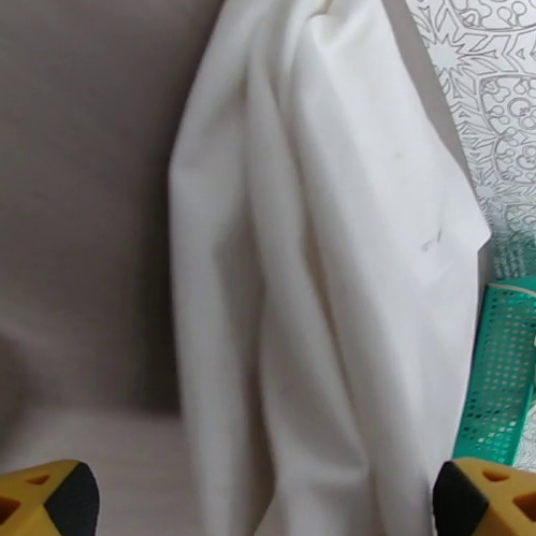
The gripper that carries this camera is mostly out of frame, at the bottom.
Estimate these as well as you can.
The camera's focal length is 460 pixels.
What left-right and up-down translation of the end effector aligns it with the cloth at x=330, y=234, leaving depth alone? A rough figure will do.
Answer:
Right: 16 millimeters and up: 47 millimeters.
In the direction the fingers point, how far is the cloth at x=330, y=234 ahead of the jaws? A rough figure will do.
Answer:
~37 millimeters.
